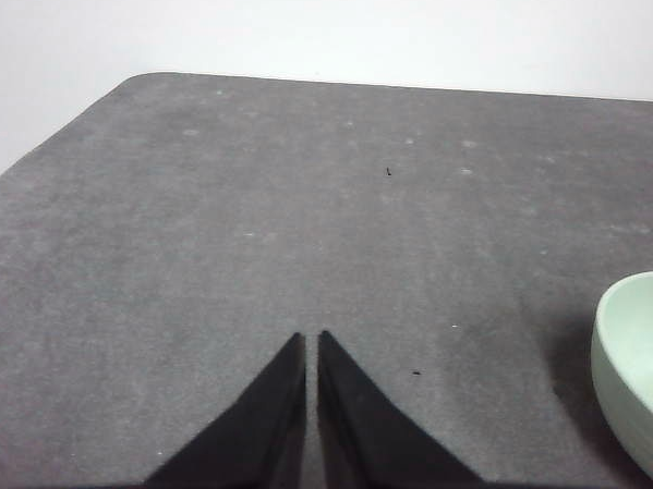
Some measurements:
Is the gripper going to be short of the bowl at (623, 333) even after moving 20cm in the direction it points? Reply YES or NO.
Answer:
NO
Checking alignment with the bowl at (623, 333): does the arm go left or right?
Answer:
right
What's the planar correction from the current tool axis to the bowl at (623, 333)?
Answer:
15.9cm to the right, 7.0cm down
